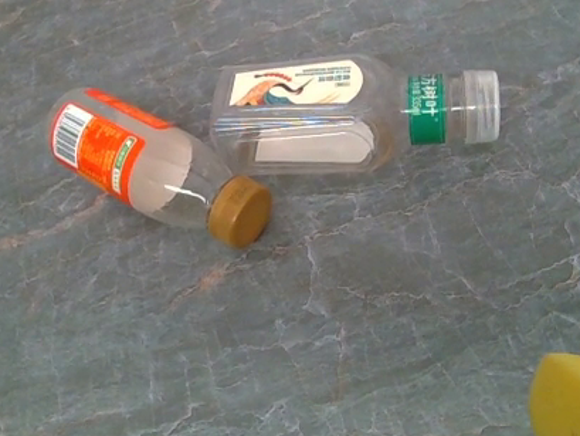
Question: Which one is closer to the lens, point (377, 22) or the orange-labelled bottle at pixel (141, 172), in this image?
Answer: the orange-labelled bottle at pixel (141, 172)

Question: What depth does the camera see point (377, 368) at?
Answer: 0.287 m

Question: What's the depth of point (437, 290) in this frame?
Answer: 0.300 m

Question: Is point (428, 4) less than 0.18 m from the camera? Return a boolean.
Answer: false

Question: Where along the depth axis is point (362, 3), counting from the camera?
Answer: 0.422 m

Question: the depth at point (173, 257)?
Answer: 0.348 m

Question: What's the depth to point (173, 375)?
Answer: 0.310 m

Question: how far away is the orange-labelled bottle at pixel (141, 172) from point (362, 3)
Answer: 0.225 m

